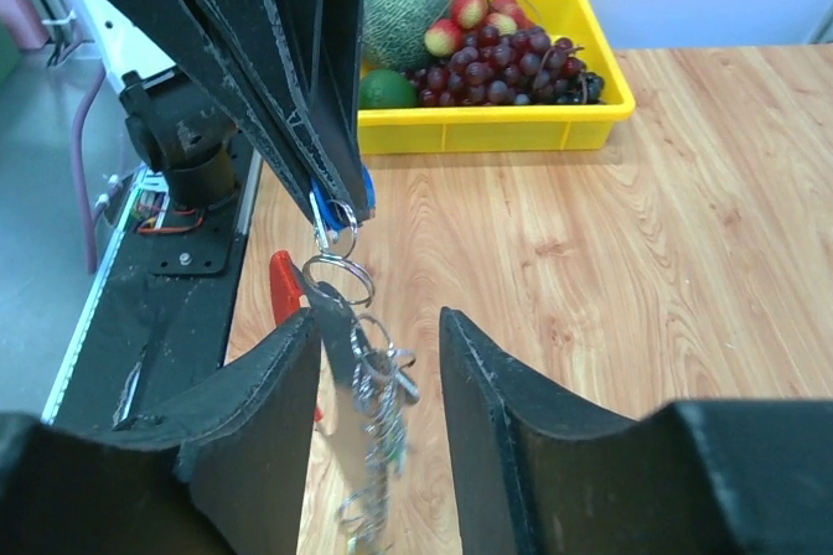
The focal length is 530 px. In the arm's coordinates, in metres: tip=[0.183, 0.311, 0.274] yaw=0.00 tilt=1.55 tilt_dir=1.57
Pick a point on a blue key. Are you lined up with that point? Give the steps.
Blue key: pixel (322, 209)
Where the gripper would land if it went straight down: (371, 532)
Offset right in the image ≈ -0.012 m
Offset up in the image ≈ 0.031 m
Image right, in the arm's axes = (cos(yaw), sin(yaw)) = (cos(0.00), sin(0.00)) = (1.000, 0.000)
Image up, in the arm's axes = (-sin(yaw), cos(yaw)) = (0.000, 1.000)
Move = offset right × image right + offset up × image up = -0.012 × (1.000, 0.000) + 0.031 × (0.000, 1.000) = (-0.012, 0.031) m
Goal = tip + move = (0.183, 0.311) + (-0.012, 0.031) = (0.171, 0.342) m
Distance to move = √((-0.012)² + 0.031²) = 0.033 m
Lined up (within 0.02 m)? 0.033 ≥ 0.02, so no
